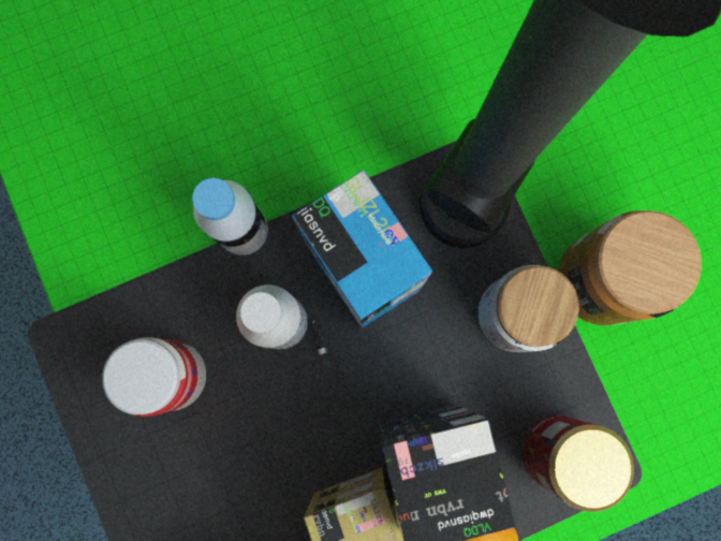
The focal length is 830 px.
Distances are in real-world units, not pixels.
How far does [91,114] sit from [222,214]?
24.4 centimetres

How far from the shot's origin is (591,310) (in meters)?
0.695

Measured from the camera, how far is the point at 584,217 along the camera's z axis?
2.529 ft

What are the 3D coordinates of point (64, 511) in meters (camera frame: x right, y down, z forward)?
(-0.547, 0.447, 1.556)

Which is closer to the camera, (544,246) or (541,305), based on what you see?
(541,305)

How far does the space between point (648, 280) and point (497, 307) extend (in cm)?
11.9

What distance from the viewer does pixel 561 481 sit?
623 millimetres

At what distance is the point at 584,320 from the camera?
74.9cm

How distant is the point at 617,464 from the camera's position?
0.624 m

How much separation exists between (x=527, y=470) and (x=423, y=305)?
175 millimetres

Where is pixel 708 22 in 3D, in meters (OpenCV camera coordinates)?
(0.103, -0.073, 0.240)

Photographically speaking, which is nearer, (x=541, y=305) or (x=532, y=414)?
(x=541, y=305)

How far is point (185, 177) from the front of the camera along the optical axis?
779 mm

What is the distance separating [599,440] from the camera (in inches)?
24.65

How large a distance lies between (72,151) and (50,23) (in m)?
0.127

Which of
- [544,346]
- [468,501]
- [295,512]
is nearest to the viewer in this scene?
[468,501]

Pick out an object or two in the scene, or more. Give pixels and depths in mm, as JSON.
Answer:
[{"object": "bottle", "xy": [230, 216], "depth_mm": 643}, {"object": "box", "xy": [363, 248], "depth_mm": 603}, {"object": "jar", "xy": [632, 267], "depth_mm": 627}, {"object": "can", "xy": [578, 462], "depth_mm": 624}]

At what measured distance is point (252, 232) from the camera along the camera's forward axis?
0.699 metres
